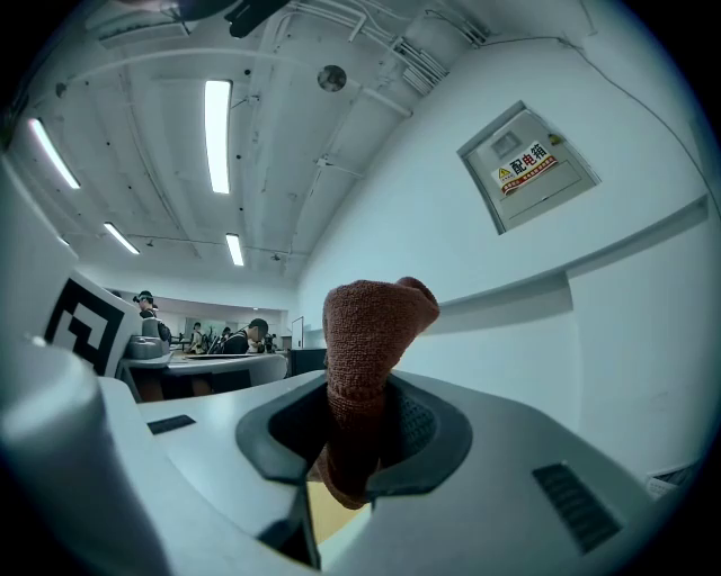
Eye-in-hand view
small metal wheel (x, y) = no small metal wheel in view
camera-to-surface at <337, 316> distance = 0.2 ft
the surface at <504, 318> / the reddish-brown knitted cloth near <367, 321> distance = 2.9 ft
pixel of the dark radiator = not found
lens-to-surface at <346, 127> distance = 4.1 ft
